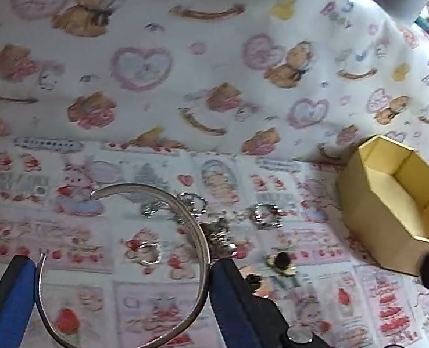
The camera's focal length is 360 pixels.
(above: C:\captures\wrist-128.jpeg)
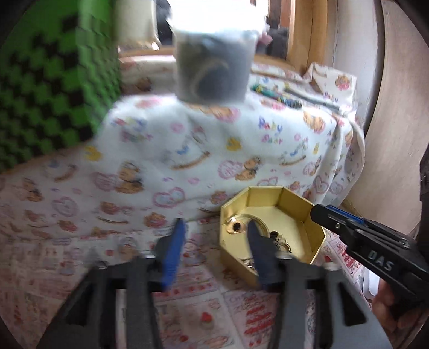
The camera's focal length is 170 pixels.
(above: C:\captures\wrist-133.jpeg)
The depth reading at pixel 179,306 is 125 mm.
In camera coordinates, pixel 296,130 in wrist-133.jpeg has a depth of 165 mm.
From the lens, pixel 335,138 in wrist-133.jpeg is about 200 mm away.
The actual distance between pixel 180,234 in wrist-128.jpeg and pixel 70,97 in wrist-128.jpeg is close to 102 mm.
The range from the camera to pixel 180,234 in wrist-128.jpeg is 203 mm.
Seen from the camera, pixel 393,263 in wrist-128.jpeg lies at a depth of 249 mm.
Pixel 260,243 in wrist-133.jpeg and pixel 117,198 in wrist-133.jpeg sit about 144 mm from each other.
